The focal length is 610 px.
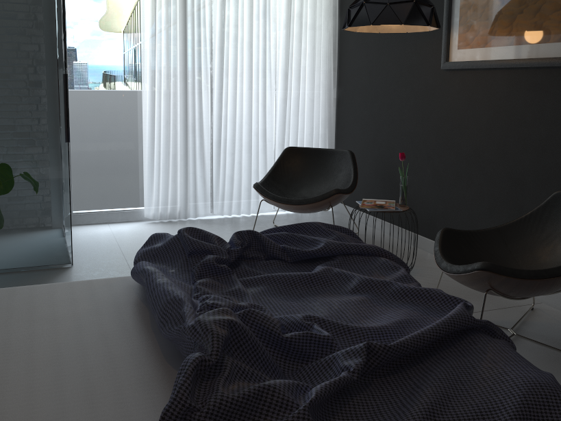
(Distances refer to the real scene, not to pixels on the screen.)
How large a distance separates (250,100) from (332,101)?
84cm

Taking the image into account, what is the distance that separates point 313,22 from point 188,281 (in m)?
3.93

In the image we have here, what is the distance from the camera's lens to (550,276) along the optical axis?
266 cm

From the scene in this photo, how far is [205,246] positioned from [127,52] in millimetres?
3348

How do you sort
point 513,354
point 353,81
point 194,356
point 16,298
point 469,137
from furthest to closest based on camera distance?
point 353,81 > point 469,137 > point 16,298 > point 513,354 > point 194,356

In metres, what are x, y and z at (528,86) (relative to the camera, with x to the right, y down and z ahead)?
(1.44, -0.72, 3.54)

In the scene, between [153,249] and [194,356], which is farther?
[153,249]

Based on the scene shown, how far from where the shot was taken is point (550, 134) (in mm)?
3423

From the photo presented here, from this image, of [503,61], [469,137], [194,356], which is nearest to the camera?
[194,356]

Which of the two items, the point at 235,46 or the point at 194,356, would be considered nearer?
the point at 194,356

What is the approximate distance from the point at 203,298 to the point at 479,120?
2.74 m

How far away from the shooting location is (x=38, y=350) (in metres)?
1.80

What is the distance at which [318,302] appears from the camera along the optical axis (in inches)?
78.6

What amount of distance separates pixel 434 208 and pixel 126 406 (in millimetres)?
3349

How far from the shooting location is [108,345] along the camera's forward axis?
72.4 inches

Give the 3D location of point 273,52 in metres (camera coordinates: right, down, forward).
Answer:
(-0.06, -1.43, 5.42)

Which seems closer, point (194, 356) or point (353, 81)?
point (194, 356)

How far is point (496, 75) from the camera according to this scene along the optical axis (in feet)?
12.4

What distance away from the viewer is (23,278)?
3.75 meters

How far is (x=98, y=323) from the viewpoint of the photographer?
2004 mm

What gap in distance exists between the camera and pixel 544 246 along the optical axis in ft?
10.5

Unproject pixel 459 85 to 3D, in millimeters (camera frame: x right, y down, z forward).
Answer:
(1207, -847, 4102)

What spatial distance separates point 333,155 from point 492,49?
1.66 meters
